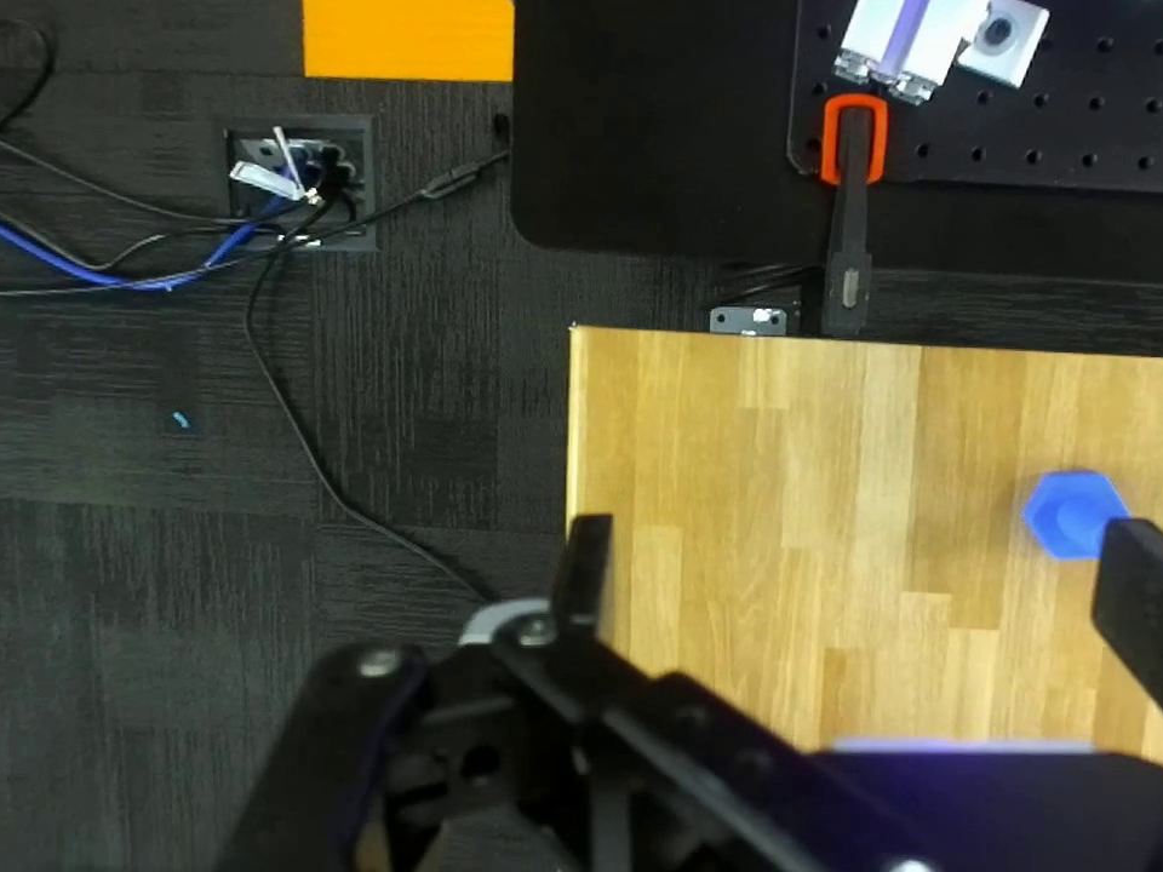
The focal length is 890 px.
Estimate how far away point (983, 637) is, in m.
0.489
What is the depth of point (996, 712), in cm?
49.6
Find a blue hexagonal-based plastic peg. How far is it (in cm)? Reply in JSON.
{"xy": [1075, 504], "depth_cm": 45.1}
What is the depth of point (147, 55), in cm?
125.5
